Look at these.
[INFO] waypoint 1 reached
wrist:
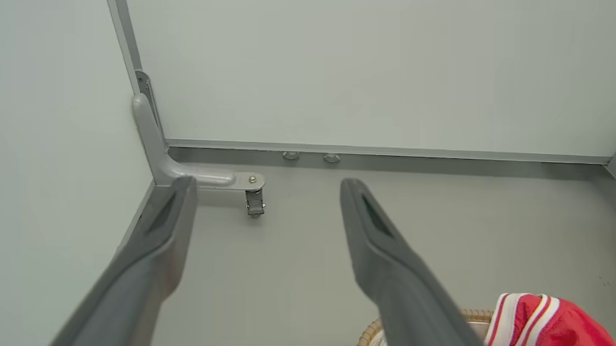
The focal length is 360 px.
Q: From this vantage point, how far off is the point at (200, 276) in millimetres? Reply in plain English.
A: The distance from the camera to the point at (200, 276) is 595 mm.
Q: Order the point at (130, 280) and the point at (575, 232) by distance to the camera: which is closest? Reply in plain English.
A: Between the point at (130, 280) and the point at (575, 232), the one closer to the camera is the point at (130, 280).
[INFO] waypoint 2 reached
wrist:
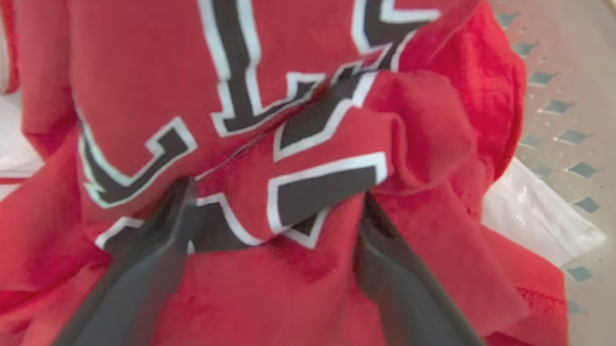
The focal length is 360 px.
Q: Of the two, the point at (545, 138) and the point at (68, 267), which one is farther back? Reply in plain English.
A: Comparing the point at (68, 267) and the point at (545, 138), the more distant object is the point at (545, 138).
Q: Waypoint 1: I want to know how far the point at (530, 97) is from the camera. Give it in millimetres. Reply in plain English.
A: In camera coordinates, the point at (530, 97) has a depth of 701 mm.
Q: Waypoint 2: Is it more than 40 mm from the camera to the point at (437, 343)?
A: yep
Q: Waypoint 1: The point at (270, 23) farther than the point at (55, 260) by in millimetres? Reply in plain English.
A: The additional distance from the camera to the point at (270, 23), beyond the point at (55, 260), is 226 mm.
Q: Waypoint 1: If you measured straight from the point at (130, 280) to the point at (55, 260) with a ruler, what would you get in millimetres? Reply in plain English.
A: The segment joining the point at (130, 280) and the point at (55, 260) has a length of 403 mm.
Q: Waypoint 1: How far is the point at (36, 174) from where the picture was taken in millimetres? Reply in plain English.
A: The point at (36, 174) appears at a camera distance of 334 mm.
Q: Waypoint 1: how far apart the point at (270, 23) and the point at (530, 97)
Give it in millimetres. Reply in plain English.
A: From the point at (270, 23) to the point at (530, 97) it is 488 mm.
